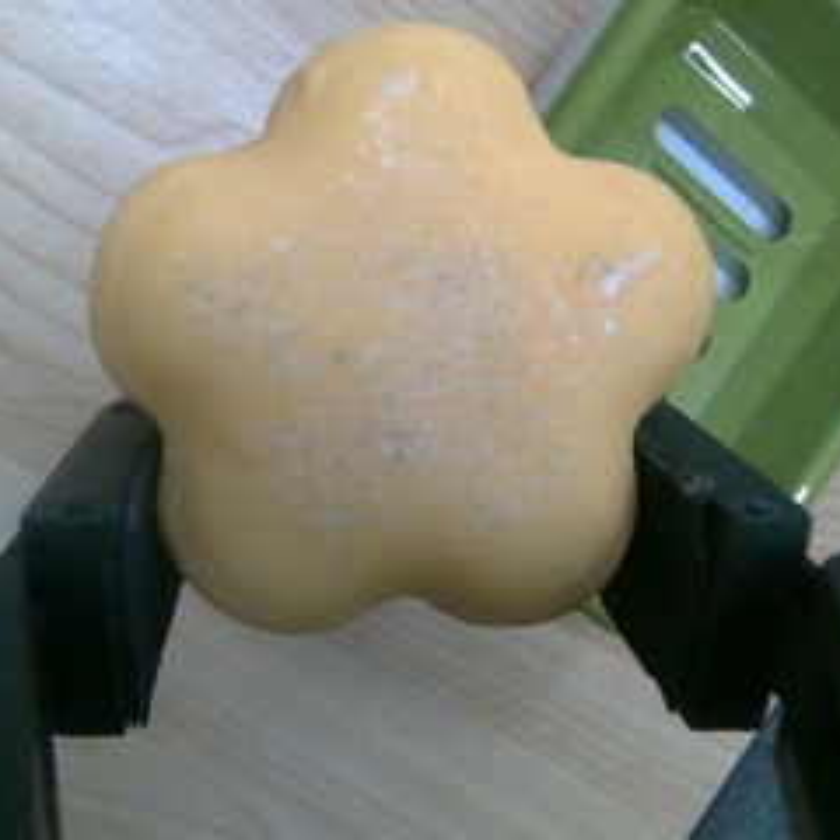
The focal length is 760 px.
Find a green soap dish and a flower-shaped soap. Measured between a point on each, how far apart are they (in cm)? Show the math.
Green soap dish: pixel (778, 103), depth ~ 17.2 cm
Flower-shaped soap: pixel (404, 295), depth ~ 6.9 cm
Gap across the image ~ 11.2 cm
Depth gap = 17.2 - 6.9 = 10.3 cm
Total distance = sqrt(gap across the image**2 + depth gap**2) = sqrt(11.2**2 + 10.3**2) = 15.2 cm
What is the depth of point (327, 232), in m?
0.068
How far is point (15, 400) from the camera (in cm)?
15.9
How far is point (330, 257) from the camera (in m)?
0.068
